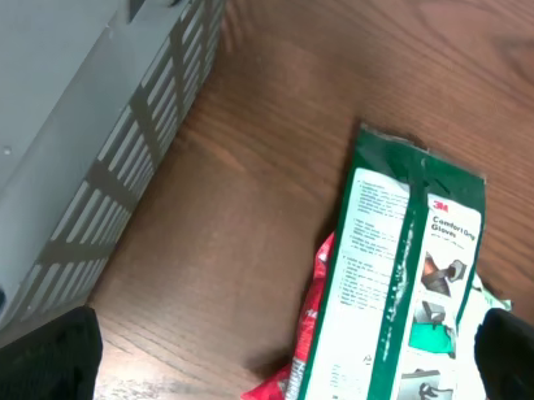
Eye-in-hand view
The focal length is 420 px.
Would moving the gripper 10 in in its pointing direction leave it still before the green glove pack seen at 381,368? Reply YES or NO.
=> NO
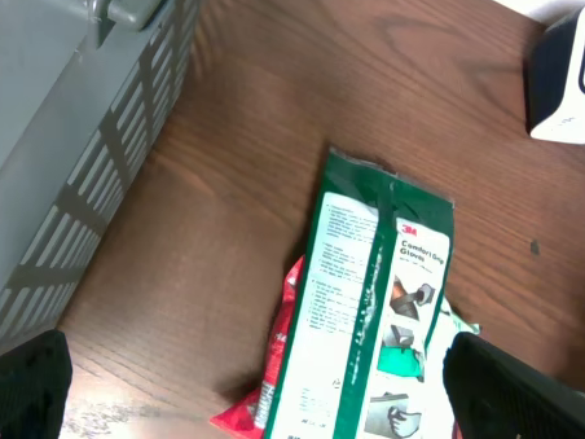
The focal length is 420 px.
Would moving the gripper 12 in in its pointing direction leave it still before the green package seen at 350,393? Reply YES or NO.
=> NO
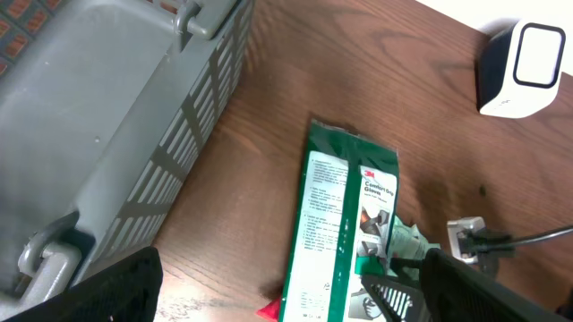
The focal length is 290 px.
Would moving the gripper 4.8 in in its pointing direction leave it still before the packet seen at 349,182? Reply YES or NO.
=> YES
